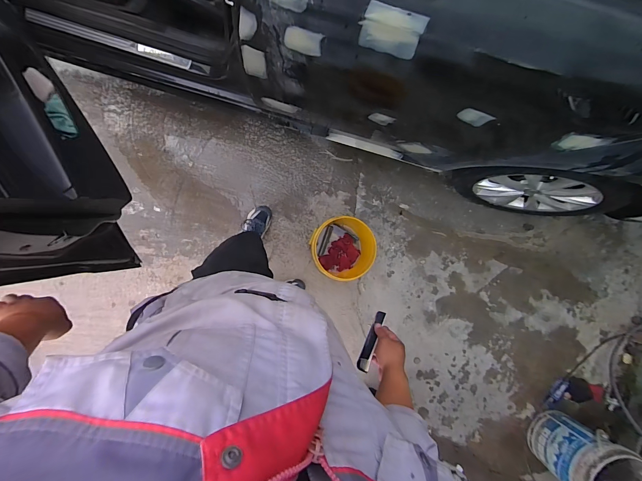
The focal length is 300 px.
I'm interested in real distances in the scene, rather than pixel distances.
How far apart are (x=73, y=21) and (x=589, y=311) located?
8.425ft

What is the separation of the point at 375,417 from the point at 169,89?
1.397 m

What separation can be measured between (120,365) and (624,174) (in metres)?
1.184

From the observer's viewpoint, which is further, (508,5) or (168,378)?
(508,5)

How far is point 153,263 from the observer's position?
140.1cm

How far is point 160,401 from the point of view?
19.6 cm

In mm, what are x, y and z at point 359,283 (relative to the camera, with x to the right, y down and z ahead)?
(186, 210, 1480)

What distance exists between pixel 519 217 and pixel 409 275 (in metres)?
0.668

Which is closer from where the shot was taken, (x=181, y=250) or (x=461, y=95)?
(x=461, y=95)

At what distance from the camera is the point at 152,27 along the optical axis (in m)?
1.065

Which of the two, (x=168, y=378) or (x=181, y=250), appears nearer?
(x=168, y=378)

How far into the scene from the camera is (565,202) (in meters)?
1.255

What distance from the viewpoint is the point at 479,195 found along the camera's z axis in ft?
4.594

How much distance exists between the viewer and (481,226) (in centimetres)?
155.0

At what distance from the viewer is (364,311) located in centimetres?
148.7

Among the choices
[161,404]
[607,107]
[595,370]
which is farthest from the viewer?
[595,370]

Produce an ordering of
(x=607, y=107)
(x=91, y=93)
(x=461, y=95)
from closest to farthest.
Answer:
(x=607, y=107) < (x=461, y=95) < (x=91, y=93)

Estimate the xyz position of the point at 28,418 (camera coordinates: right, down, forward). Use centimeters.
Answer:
(-16.4, 10.0, 17.1)

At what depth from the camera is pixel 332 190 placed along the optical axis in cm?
148.9

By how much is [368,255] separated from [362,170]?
465 mm

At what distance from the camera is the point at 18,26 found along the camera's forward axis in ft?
3.285

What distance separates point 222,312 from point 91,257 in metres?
0.754

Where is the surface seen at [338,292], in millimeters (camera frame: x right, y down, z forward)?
(85, 249, 1462)
